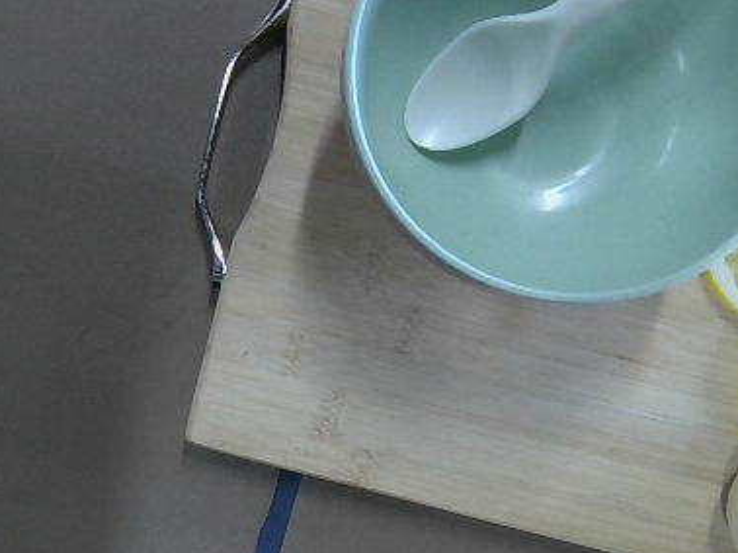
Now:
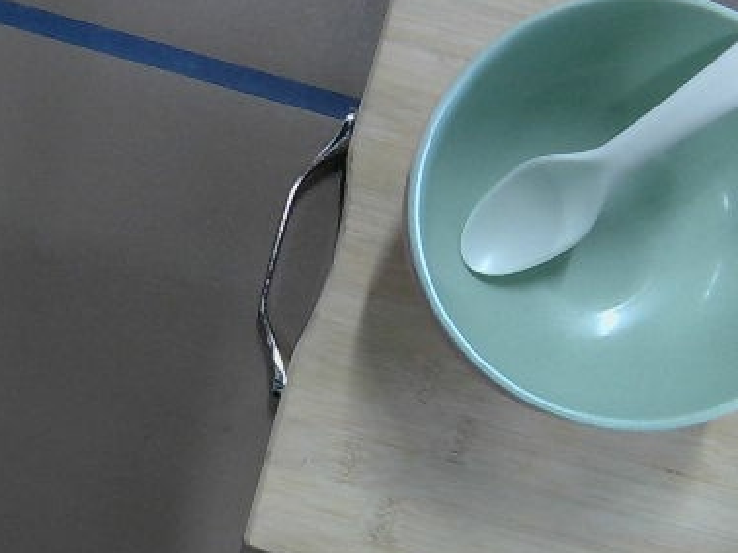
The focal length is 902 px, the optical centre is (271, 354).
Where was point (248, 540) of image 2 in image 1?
[190, 436]
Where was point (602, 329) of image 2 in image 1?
[553, 204]
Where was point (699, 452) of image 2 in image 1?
[653, 338]
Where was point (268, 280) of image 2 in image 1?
[206, 164]
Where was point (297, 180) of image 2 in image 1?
[235, 56]
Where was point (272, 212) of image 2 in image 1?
[209, 91]
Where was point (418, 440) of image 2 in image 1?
[364, 330]
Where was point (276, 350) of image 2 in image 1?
[215, 239]
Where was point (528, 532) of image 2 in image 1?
[477, 422]
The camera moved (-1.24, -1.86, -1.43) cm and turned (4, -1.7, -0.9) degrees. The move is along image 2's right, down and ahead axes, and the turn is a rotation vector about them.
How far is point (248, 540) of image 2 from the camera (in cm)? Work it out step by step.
Match in image 1: (190, 436)
Lens distortion: small
Without the rotation = (190, 436) rotated by (-4, 1.7, 0.9) degrees = (215, 499)
Shift in y = 499 − 540 = -41 px
Pixels from centre = 499 − 354 = 145 px
Depth = (focal length × move down − pixels from centre × move ahead) ÷ shift = (902 × (-1.86) − 145 × (-1.43)) ÷ (-41) = (-1677.72 − (-207.35)) ÷ (-41) = -1470.37 ÷ (-41) = 35.9 cm
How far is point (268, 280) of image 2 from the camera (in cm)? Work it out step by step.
Match in image 1: (206, 164)
Lens distortion: small
Without the rotation = (206, 164) rotated by (-4, 1.7, 0.9) degrees = (236, 228)
Shift in y = 228 − 280 = -52 px
Pixels from centre = 228 − 354 = -126 px
Depth = (focal length × move down − pixels from centre × move ahead) ÷ shift = (902 × (-1.86) − (-126) × (-1.43)) ÷ (-52) = (-1677.72 − 180.18) ÷ (-52) = -1857.9 ÷ (-52) = 35.7 cm
